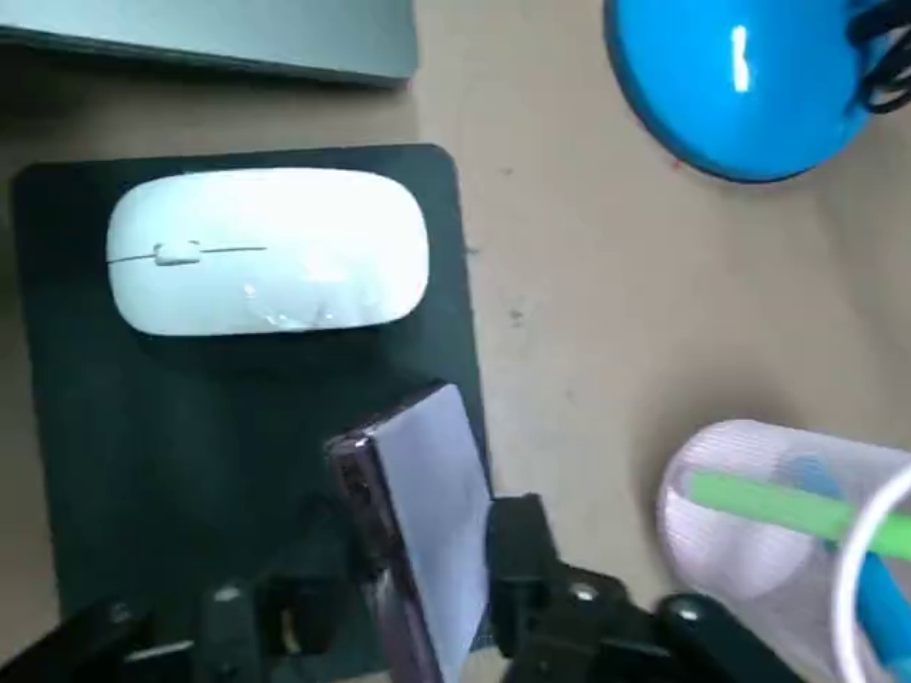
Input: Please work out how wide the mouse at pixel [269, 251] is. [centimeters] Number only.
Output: 5.6
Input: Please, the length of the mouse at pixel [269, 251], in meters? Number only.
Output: 0.111
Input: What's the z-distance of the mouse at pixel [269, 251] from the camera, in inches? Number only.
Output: 7.4
